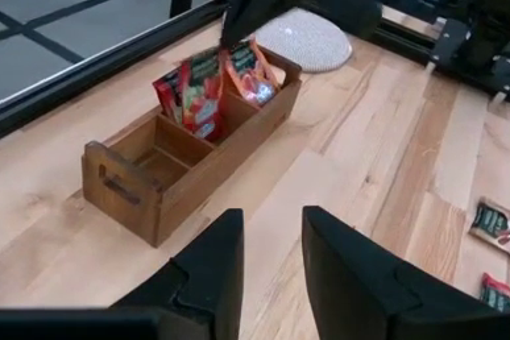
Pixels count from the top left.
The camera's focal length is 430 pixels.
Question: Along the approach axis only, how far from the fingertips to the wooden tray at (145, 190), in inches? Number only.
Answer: 6.9

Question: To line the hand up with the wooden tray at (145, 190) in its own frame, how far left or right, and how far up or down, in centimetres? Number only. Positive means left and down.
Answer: (+7.5, +7.1)

